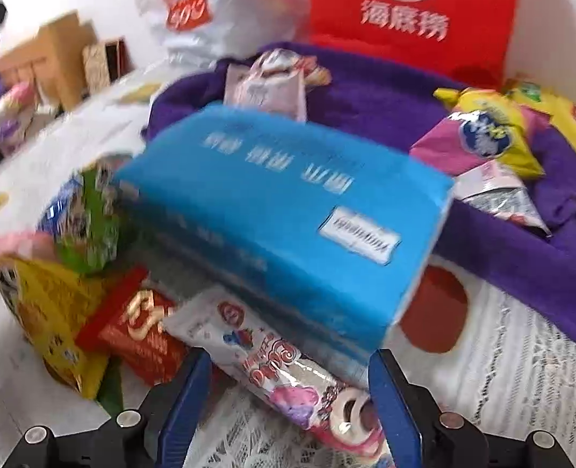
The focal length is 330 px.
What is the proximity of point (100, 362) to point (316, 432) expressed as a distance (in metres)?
0.108

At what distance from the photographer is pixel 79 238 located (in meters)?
0.155

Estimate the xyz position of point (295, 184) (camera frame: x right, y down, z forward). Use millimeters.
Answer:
(3, -20, 133)

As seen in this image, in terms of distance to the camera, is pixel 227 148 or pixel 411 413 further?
pixel 227 148

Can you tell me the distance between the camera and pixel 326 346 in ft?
0.480

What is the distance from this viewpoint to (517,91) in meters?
0.270

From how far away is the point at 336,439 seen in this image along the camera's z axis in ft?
0.351

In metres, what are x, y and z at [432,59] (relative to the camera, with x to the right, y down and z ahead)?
(0.150, -0.189, 0.291)

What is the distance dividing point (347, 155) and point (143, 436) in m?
0.132

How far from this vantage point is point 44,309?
123 mm

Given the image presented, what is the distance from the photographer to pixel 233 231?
4.90 inches

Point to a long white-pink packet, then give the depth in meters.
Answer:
(278, 362), 0.124 meters

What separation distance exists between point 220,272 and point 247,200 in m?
0.044

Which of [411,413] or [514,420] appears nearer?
[411,413]

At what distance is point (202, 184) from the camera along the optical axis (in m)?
0.140

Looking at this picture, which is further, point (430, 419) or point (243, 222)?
point (243, 222)

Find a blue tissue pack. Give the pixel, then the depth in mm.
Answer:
(283, 206), 127 mm

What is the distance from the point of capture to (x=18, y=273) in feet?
0.385

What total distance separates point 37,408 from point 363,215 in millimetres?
186
